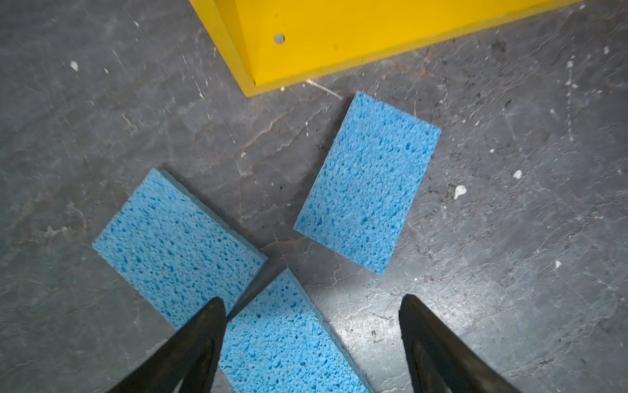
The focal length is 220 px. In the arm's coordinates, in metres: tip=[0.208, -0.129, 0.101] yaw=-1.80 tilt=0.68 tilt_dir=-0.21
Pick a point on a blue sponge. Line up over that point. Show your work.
Blue sponge: at (352, 216)
Going straight down, the gripper lands at: (315, 277)
Gap right in the image ≈ 0.029 m
Gap up in the image ≈ 0.046 m
Image right, in the arm's axes = (cos(yaw), sin(yaw)) = (cos(-1.80), sin(-1.80)) = (-0.227, -0.974)
Image up, in the arm's axes = (-sin(yaw), cos(yaw)) = (0.974, -0.227)
Move = gap right * image right + gap up * image up = 0.029 * (-0.227, -0.974) + 0.046 * (0.974, -0.227) = (0.038, -0.039) m
New position = tip + move = (0.208, -0.129) + (0.038, -0.039) = (0.246, -0.168) m
Length of the move = sqrt(0.038^2 + (-0.039)^2) = 0.054 m
Lined up already (within 0.02 m)? 0.054 >= 0.02, so no
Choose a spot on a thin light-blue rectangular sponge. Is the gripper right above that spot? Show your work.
Thin light-blue rectangular sponge: at (166, 243)
Going straight down, the gripper lands at: (315, 277)
Gap right in the image ≈ -0.120 m
Gap up in the image ≈ 0.026 m
Image right, in the arm's axes = (cos(yaw), sin(yaw)) = (cos(-1.80), sin(-1.80)) = (-0.227, -0.974)
Image up, in the arm's axes = (-sin(yaw), cos(yaw)) = (0.974, -0.227)
Move = gap right * image right + gap up * image up = -0.120 * (-0.227, -0.974) + 0.026 * (0.974, -0.227) = (0.053, 0.111) m
New position = tip + move = (0.208, -0.129) + (0.053, 0.111) = (0.261, -0.018) m
Length of the move = sqrt(0.053^2 + 0.111^2) = 0.123 m
Lined up (within 0.02 m)? 0.123 >= 0.02, so no
